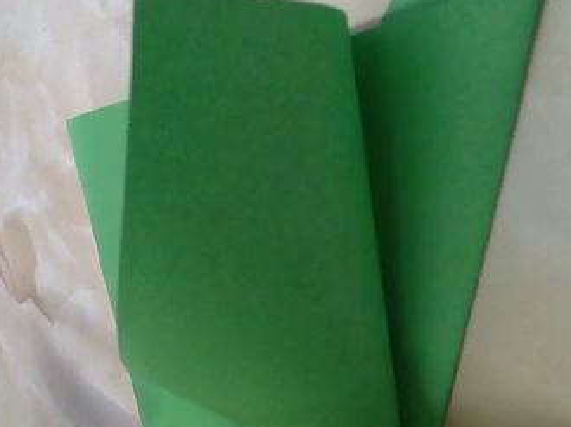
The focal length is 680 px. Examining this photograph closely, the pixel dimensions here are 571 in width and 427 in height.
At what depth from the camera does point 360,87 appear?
6.8cm

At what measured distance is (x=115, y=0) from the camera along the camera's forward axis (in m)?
0.105

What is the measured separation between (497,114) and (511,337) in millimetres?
20

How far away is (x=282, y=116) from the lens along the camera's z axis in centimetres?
6.1

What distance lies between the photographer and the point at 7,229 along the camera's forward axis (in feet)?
0.593

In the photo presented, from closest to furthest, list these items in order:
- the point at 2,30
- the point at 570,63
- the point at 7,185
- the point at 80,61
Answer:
the point at 570,63, the point at 80,61, the point at 2,30, the point at 7,185

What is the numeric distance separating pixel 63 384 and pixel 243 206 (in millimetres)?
130

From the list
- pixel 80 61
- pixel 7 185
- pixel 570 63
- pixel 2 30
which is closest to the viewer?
pixel 570 63

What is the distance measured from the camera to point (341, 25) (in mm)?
62

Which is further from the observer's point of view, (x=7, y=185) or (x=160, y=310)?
(x=7, y=185)

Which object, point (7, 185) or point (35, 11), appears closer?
point (35, 11)

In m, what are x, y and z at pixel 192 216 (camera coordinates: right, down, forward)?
(-0.009, 0.000, 0.062)

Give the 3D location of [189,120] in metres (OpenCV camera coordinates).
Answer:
(-0.009, -0.008, 0.060)

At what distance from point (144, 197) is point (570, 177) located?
0.036 meters

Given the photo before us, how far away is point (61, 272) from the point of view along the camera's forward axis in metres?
0.153

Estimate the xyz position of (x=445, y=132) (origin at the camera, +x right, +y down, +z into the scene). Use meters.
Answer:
(0.014, -0.007, 0.061)

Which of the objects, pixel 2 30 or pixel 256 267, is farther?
pixel 2 30

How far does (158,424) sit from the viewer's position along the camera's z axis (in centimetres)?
11.7

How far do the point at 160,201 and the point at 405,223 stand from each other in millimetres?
24

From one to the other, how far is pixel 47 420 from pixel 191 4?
0.167m

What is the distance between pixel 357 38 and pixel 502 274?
0.086 feet

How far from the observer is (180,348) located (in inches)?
2.60

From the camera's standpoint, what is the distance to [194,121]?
0.197 ft
